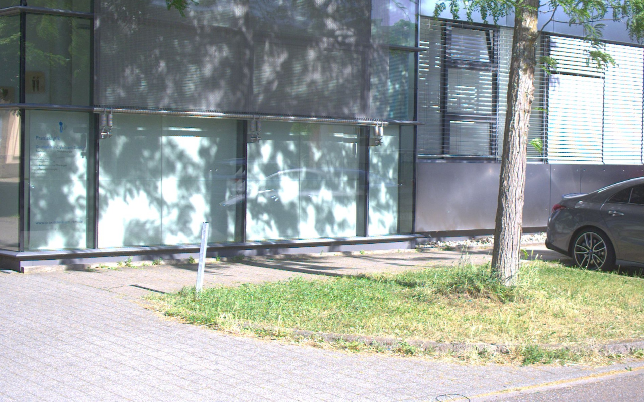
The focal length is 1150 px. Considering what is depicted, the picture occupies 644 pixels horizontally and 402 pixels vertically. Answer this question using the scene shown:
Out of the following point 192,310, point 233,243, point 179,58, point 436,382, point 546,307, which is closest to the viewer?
point 436,382

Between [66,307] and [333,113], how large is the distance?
5.92m

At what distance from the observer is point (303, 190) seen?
51.9ft

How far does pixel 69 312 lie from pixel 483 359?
380 cm

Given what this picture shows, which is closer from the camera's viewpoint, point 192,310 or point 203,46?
point 192,310

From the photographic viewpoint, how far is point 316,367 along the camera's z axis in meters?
8.81

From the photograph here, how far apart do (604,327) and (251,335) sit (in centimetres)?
336

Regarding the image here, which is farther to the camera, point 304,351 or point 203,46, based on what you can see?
point 203,46

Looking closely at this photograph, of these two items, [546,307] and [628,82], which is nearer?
[546,307]

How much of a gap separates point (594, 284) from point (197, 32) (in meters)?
5.66

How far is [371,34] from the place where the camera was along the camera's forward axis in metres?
16.0

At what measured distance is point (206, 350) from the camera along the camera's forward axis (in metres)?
9.22

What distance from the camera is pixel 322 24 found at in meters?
15.4

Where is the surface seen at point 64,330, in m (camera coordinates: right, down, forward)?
(-2.15, 1.12, 9.70)

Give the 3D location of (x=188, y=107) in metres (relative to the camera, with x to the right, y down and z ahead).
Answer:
(-1.62, -1.09, 14.11)

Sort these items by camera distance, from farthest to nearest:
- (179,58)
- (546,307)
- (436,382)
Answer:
(179,58) → (546,307) → (436,382)

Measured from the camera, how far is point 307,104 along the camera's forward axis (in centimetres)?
1535

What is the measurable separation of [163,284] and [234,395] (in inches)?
183

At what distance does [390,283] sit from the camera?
12.8m

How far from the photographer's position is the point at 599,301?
1225 centimetres

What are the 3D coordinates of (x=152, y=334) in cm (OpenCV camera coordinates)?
(-140, 115, 963)

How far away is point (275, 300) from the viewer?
11317 millimetres

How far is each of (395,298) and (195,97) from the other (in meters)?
4.07
